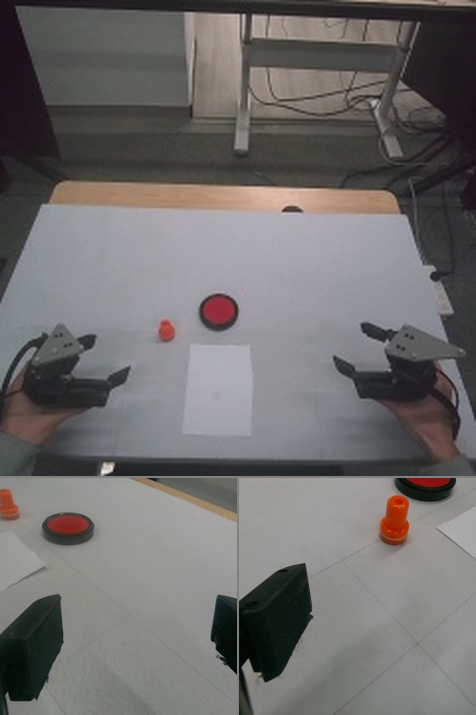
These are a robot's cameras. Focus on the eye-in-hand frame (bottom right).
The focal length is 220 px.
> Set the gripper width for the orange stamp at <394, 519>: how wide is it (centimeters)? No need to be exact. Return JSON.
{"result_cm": 2}
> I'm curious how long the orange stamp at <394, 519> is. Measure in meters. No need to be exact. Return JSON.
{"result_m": 0.04}
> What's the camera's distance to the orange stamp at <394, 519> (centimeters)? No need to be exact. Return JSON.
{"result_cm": 18}
